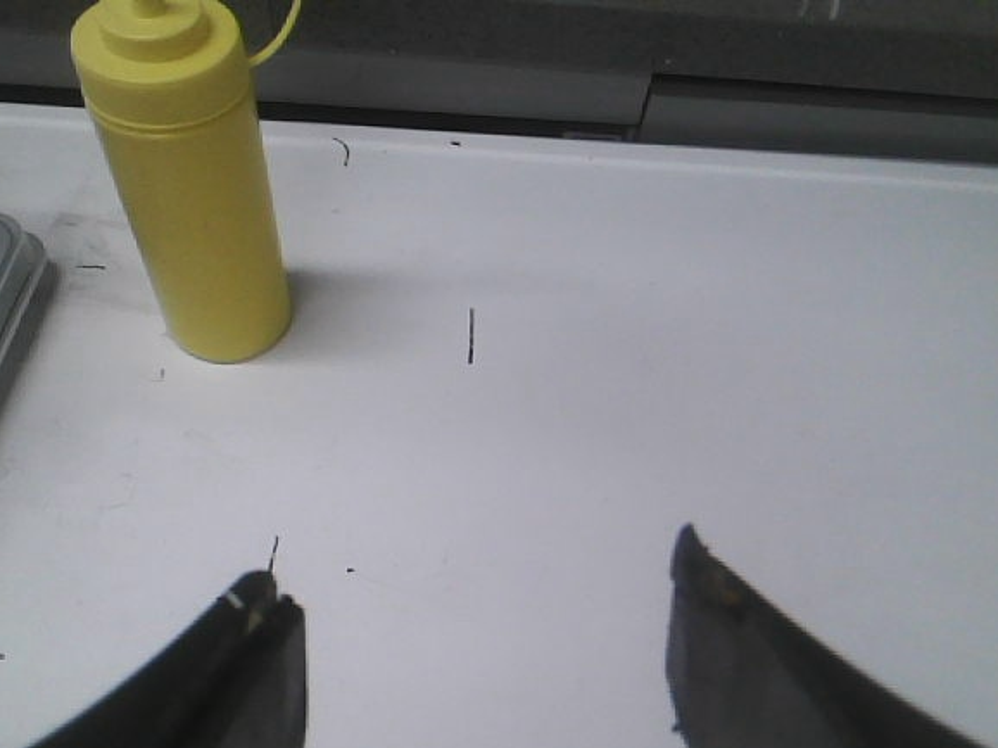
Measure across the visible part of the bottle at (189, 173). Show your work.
Actual span ≈ 5.9 cm
Edges: (122, 198), (262, 147)
Apparent span = √((262 - 122)² + (198 - 147)²) = 149 px
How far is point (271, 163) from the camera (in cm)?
51.7
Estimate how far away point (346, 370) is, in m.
0.433
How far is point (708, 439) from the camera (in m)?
0.421
